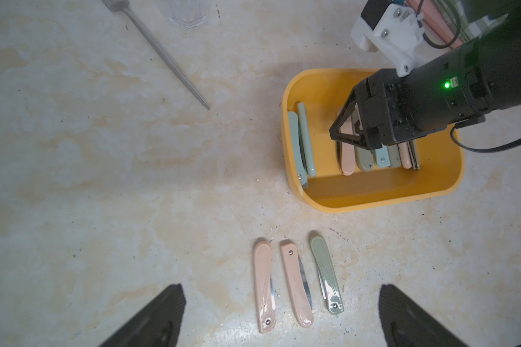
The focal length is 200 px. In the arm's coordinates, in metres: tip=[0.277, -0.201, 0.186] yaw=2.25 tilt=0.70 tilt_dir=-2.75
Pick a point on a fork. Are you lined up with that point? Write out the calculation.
Fork: at (116, 1)
Where the gripper would land, going straight down: (240, 239)
Gap right in the image ~ -0.173 m
Gap up in the image ~ 0.291 m
Image right, in the arm's axes = (cos(yaw), sin(yaw)) = (cos(2.25), sin(2.25)) = (-0.628, 0.778)
Image up, in the arm's axes = (-sin(yaw), cos(yaw)) = (-0.778, -0.628)
Move = gap right * image right + gap up * image up = -0.173 * (-0.628, 0.778) + 0.291 * (-0.778, -0.628) = (-0.118, -0.317) m
Target = tip + move = (0.277, -0.201) + (-0.118, -0.317) = (0.159, -0.518) m
Distance to move = sqrt((-0.118)**2 + (-0.317)**2) = 0.338 m
Lined up (within 0.02 m)? 0.338 >= 0.02, so no
